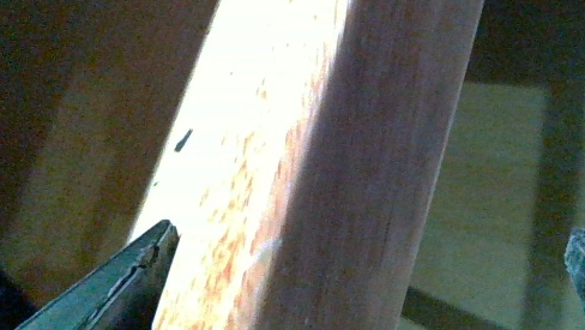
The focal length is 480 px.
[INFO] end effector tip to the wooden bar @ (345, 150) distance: 3 cm.
